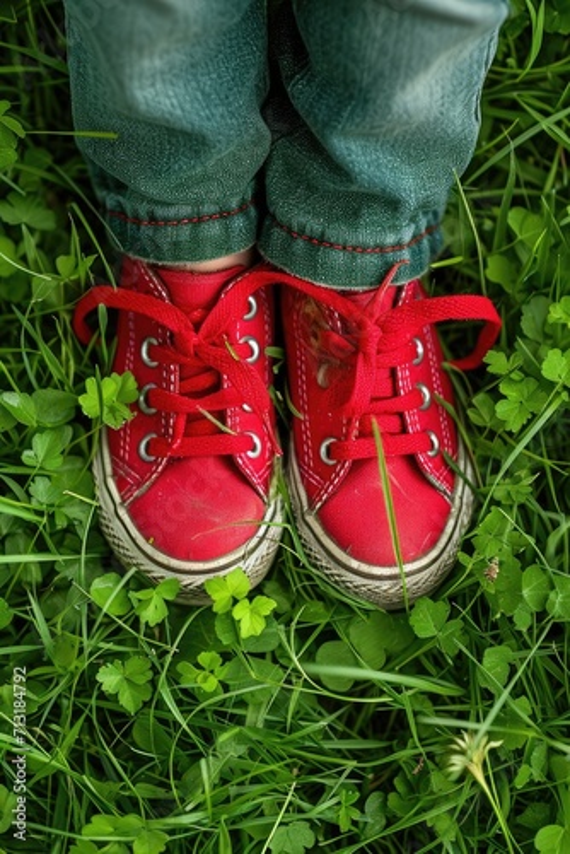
estimated depth of the jeans hem at (347, 257) = 23 inches.
depth reading for the red sneaker at (372, 405) = 24 inches.
the white rubber sole at (176, 567) distance to camera = 24 inches.
